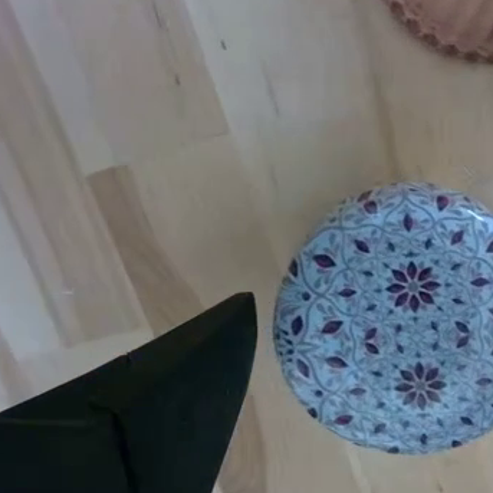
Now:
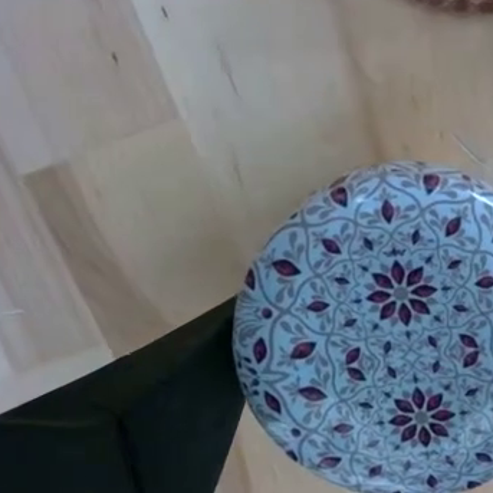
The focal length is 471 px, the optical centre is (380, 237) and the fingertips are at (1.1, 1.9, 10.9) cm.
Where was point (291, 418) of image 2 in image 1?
[316, 382]
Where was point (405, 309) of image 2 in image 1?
[414, 299]
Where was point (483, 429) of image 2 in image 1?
[468, 397]
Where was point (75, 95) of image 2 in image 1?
[139, 110]
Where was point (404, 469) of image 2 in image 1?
[403, 427]
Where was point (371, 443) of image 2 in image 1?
[379, 405]
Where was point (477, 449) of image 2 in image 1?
[462, 413]
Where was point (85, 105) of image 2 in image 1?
[147, 118]
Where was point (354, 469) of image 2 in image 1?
[363, 426]
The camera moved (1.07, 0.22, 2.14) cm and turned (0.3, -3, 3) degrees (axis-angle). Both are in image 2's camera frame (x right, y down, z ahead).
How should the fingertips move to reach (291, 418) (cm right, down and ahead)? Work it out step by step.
In image 1: (316, 382)
Lens distortion: small
Without the rotation = (316, 382) rotated by (-0.3, 3, -3) degrees = (349, 386)
Shift in x = 349 - 291 = 58 px
Pixels from centre = 349 - 380 = -31 px
Depth = (focal length · move right - pixels from centre · move ahead) / shift = (471 · 1.07 - (-31) · 2.14) / 58 = (503.97 - (-66.34)) / 58 = 570.31 / 58 = 9.8 cm
Right of the camera = (x - centre x) · depth / focal length = (291 - 380) · 9.8 / 471 = -1.9 cm
Down from the camera = (y - centre y) · depth / focal length = (418 - 237) · 9.8 / 471 = 3.8 cm
Offset = (right, down, depth) - fingertips = (-1.9, 3.8, 9.8) - (1.1, 1.9, 10.9) = (-3.0, 1.9, -1.1) cm
Between the fingers? maybe
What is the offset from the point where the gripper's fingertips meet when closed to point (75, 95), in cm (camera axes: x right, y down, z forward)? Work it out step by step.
In image 1: (139, 110)
Lens distortion: small
Without the rotation = (139, 110) rotated by (-0.3, 3, -3) degrees = (164, 128)
Shift in x = 164 - 75 = 89 px
Pixels from centre = 164 - 380 = -216 px
Depth = (focal length · move right - pixels from centre · move ahead) / shift = (471 · 1.07 - (-216) · 2.14) / 89 = (503.97 - (-462.24)) / 89 = 966.21 / 89 = 10.9 cm
Right of the camera = (x - centre x) · depth / focal length = (75 - 380) · 10.9 / 471 = -7.1 cm
Down from the camera = (y - centre y) · depth / focal length = (95 - 237) · 10.9 / 471 = -3.3 cm
Offset = (right, down, depth) - fingertips = (-7.1, -3.3, 10.9) - (1.1, 1.9, 10.9) = (-8.2, -5.2, 0.0) cm
Between the fingers? no
